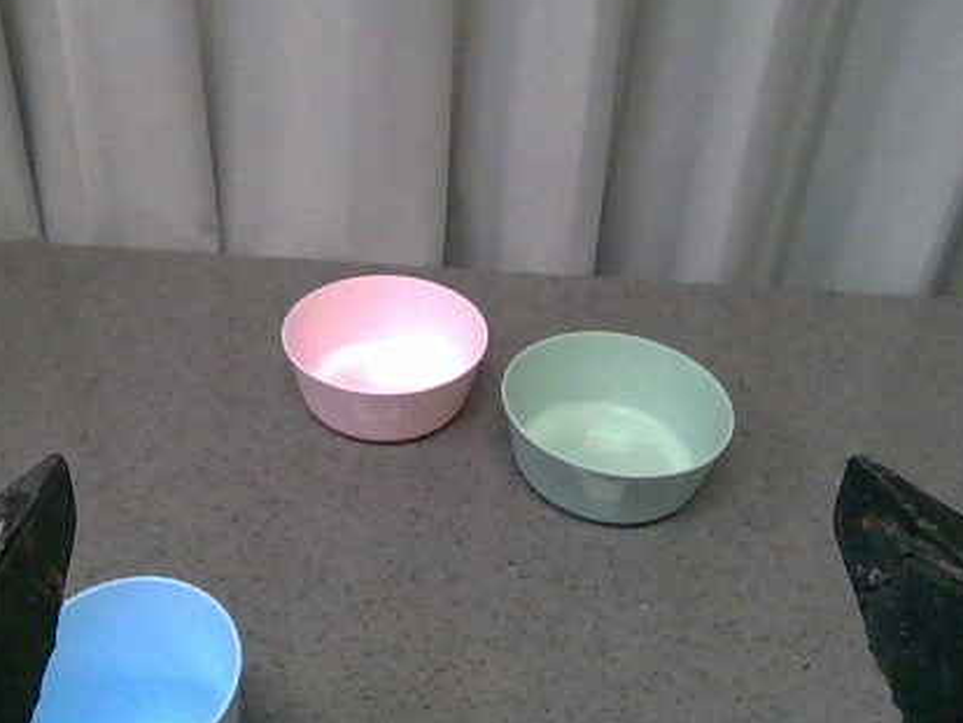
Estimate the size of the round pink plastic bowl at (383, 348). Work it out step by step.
Actual span ≈ 11.1 cm
Edges: (290, 359), (479, 359)
Apparent span = 479 − 290 = 189 px
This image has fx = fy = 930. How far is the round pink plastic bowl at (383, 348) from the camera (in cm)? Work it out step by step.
Depth = focal length × actual span / apparent span = 930 × 11.1 / 189 = 54.6 cm
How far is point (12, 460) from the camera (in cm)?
51.3
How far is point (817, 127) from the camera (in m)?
0.657
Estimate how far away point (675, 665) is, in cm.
39.7
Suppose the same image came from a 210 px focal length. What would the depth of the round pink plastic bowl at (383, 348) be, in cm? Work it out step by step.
Depth = focal length × actual span / apparent span = 210 × 11.1 / 189 = 12.3 cm
